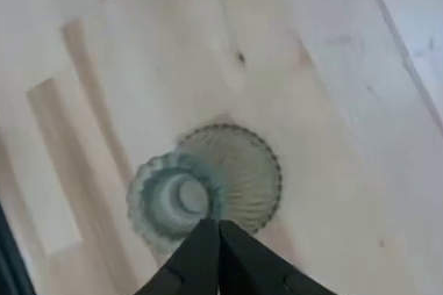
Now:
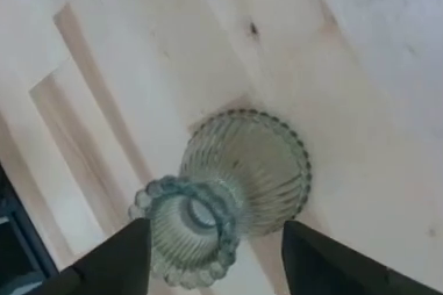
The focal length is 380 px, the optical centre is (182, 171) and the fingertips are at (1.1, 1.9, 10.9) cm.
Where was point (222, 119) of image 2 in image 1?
[207, 131]
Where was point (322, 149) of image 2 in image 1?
[294, 165]
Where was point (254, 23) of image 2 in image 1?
[241, 51]
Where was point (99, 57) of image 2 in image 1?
[99, 68]
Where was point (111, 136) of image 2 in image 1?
[100, 140]
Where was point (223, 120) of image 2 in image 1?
[208, 132]
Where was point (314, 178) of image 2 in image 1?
[284, 188]
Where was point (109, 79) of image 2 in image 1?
[106, 88]
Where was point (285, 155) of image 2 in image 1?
[262, 164]
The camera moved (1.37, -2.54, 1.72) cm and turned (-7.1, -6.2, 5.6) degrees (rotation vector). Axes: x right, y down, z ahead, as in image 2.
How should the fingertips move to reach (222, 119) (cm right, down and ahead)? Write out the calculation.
In image 1: (207, 131)
Lens distortion: small
Corrected for the turn = (207, 131) rotated by (7.1, 6.2, -5.6) degrees = (243, 77)
Disparity in y = 77 - 119 = -42 px
Pixels from centre = 77 - 171 = -94 px
Depth = (focal length · move down - pixels from centre · move ahead) / disparity = (380 · (-2.54) - (-94) · 1.72) / (-42) = (-965.2 - (-161.68)) / (-42) = -803.52 / (-42) = 19.1 cm
Right of the camera = (x - centre x) · depth / focal length = (222 - 182) · 19.1 / 380 = 2.0 cm
Down from the camera = (y - centre y) · depth / focal length = (119 - 171) · 19.1 / 380 = -2.6 cm
Offset = (right, down, depth) - fingertips = (2.0, -2.6, 19.1) - (1.1, 1.9, 10.9) = (0.9, -4.5, 8.2) cm
Would the fingertips close on that exact spot? no
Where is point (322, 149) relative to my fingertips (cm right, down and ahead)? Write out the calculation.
In image 1: (294, 165)
Lens distortion: small
Corrected for the turn = (294, 165) rotated by (7.1, 6.2, -5.6) degrees = (338, 103)
Disparity in y = 103 - 149 = -46 px
Pixels from centre = 103 - 171 = -68 px
Depth = (focal length · move down - pixels from centre · move ahead) / disparity = (380 · (-2.54) - (-68) · 1.72) / (-46) = (-965.2 - (-116.96)) / (-46) = -848.24 / (-46) = 18.4 cm
Right of the camera = (x - centre x) · depth / focal length = (322 - 182) · 18.4 / 380 = 6.8 cm
Down from the camera = (y - centre y) · depth / focal length = (149 - 171) · 18.4 / 380 = -1.1 cm
Offset = (right, down, depth) - fingertips = (6.8, -1.1, 18.4) - (1.1, 1.9, 10.9) = (5.7, -3.0, 7.5) cm
Would the fingertips close on that exact spot? no
